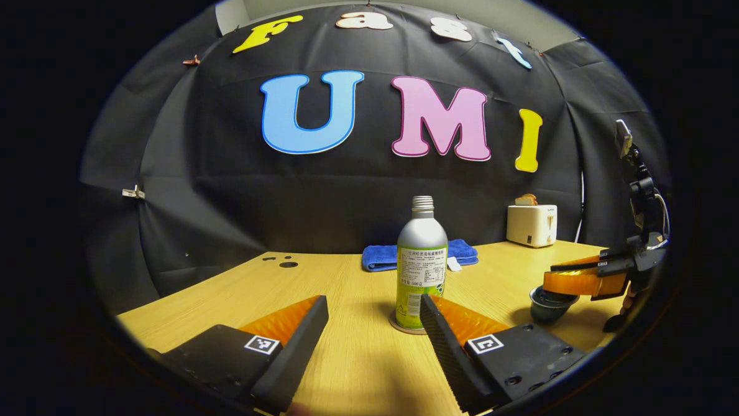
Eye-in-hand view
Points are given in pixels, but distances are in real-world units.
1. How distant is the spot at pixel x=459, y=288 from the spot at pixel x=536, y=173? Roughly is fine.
about 27 in
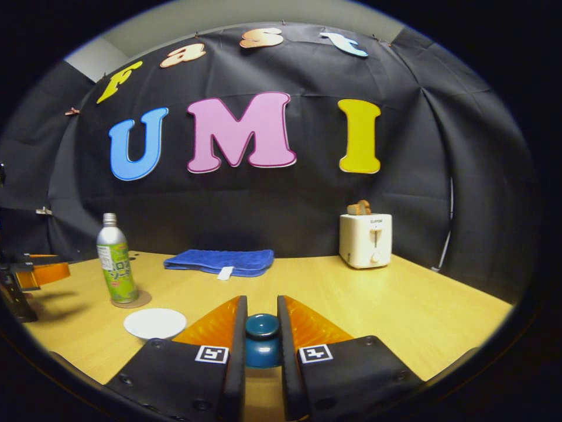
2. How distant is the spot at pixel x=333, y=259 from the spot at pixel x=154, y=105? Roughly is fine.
about 39 in
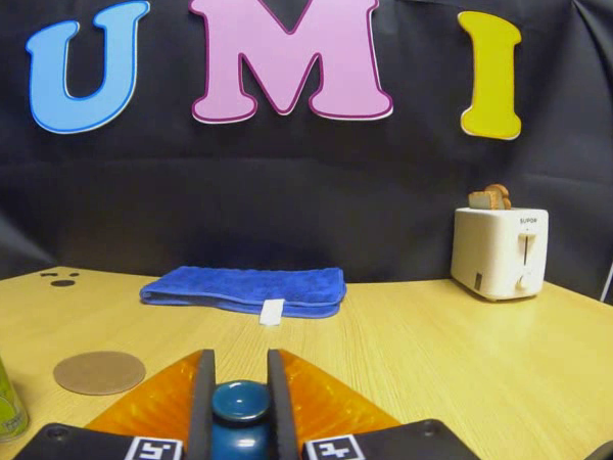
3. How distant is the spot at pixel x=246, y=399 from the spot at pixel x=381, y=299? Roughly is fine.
about 20 in
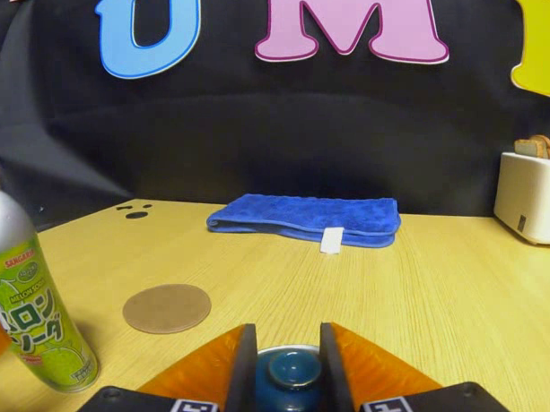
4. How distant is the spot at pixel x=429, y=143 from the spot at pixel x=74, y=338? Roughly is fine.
about 25 in
